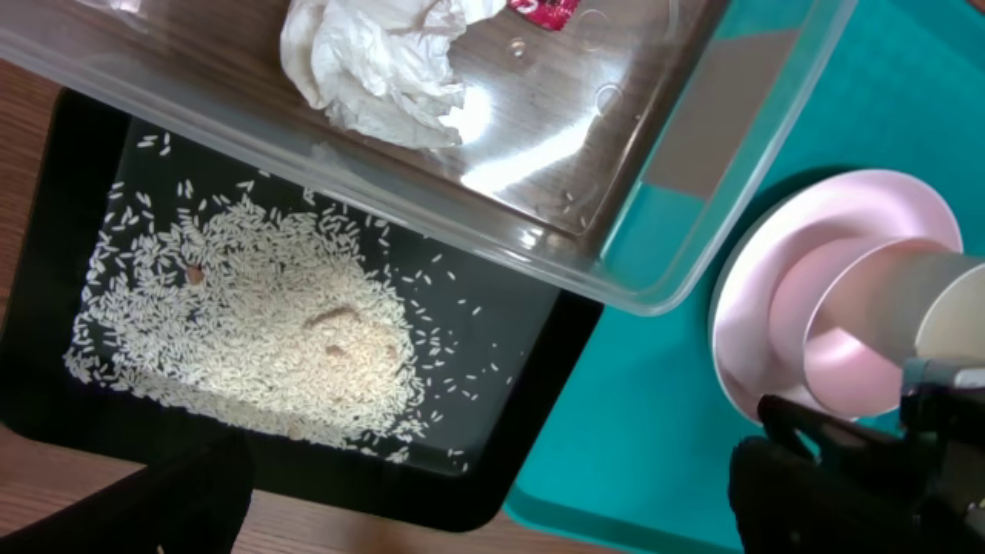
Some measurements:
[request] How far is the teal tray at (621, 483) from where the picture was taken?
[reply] Approximately 37.0 centimeters.
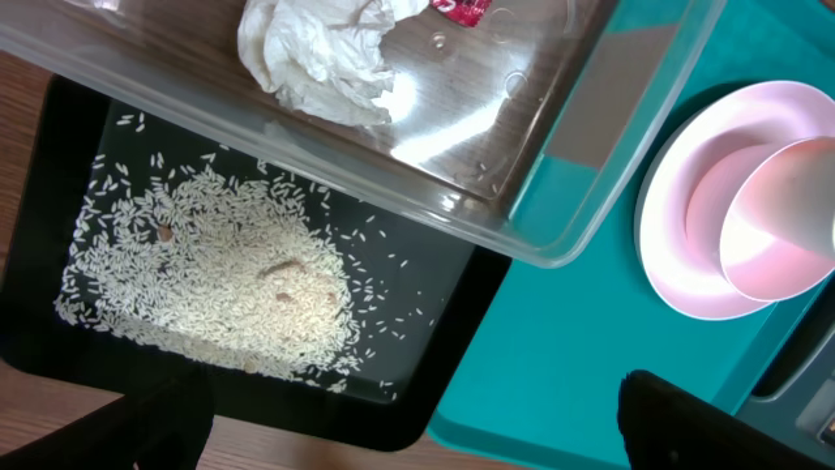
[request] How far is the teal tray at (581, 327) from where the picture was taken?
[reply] Approximately 35.1 centimeters.
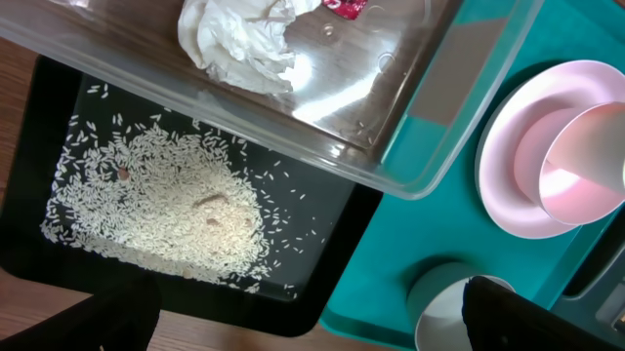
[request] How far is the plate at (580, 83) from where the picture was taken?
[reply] Approximately 30.6 centimeters.
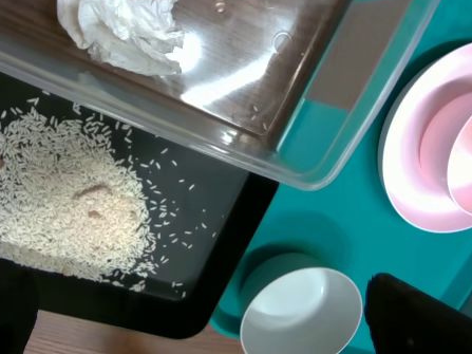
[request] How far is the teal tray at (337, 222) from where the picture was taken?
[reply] Approximately 34.6 centimeters.
